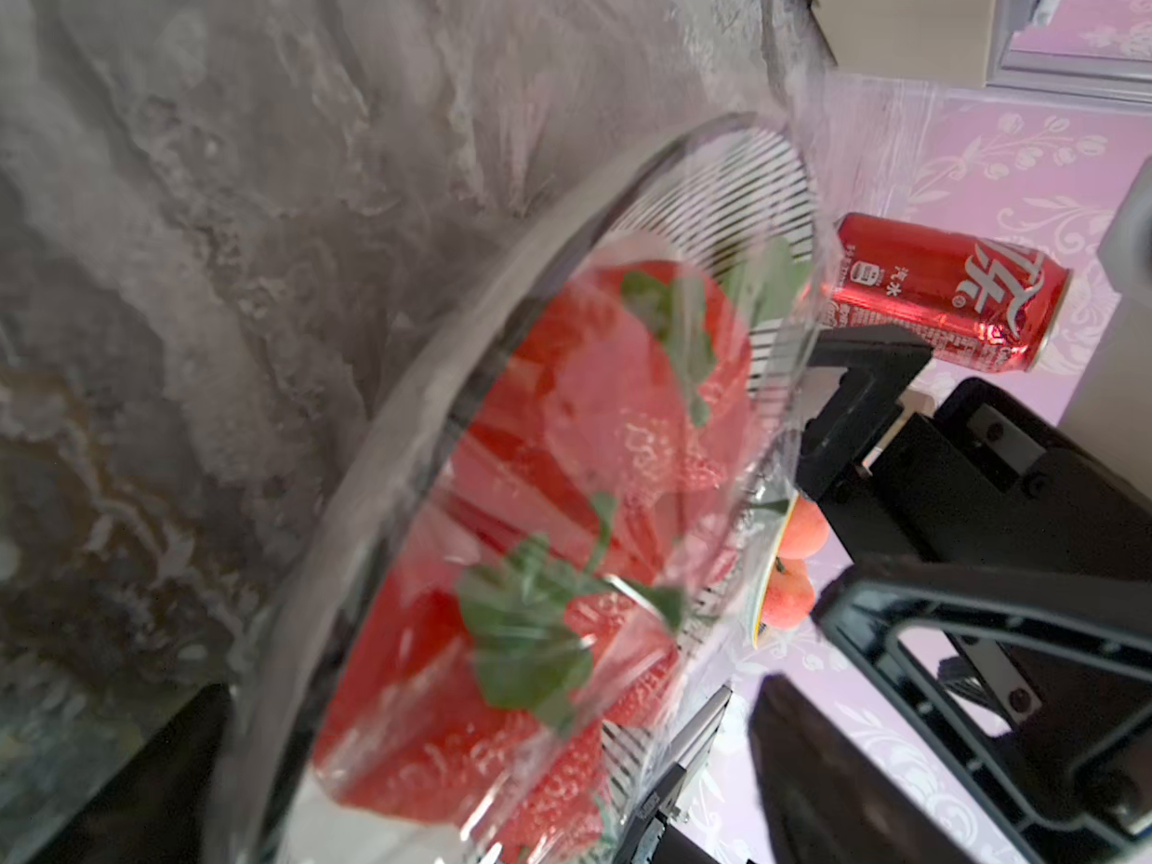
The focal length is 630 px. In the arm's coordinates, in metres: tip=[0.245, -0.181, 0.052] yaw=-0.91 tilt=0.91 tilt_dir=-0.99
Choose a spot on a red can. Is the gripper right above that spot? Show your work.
Red can: pixel (973, 291)
Going straight down, the gripper lands at: (330, 573)
Error right in the picture: about 0.342 m
Error up in the picture: about -0.048 m (as if seen from straight overhead; perspective puts the point's pixel above the landing spot)
Picture right, in the arm's axes = (cos(yaw), sin(yaw)) = (cos(-0.91), sin(-0.91)) = (0.614, -0.790)
Picture up, in the arm's axes = (-sin(yaw), cos(yaw)) = (0.790, 0.614)
Move = error right * picture right + error up * picture up = 0.342 * (0.614, -0.790) + (-0.048) * (0.790, 0.614) = (0.172, -0.300) m
New position = tip + move = (0.245, -0.181) + (0.172, -0.300) = (0.417, -0.481) m
Distance to move = sqrt(0.172^2 + (-0.300)^2) = 0.346 m
Lined up (within 0.02 m)? 0.346 >= 0.02, so no
